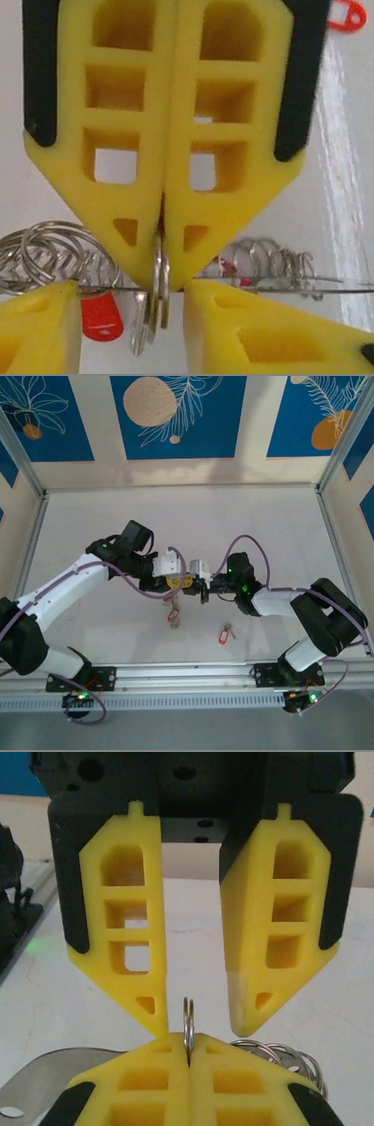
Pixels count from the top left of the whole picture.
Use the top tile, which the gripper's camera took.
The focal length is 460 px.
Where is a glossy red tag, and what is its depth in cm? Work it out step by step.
Location: (101, 316)
Edge pixels: (101, 295), (104, 342)
Span in pixels = √((104 − 101)² + (342 − 295)²) = 47 px
Real span ≈ 2.4 cm
Depth = focal length × real span ÷ span in pixels = 460 × 2.4 ÷ 47 = 23.5 cm
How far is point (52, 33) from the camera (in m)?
0.079
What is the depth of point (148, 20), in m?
0.082
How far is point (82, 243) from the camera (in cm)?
25.5
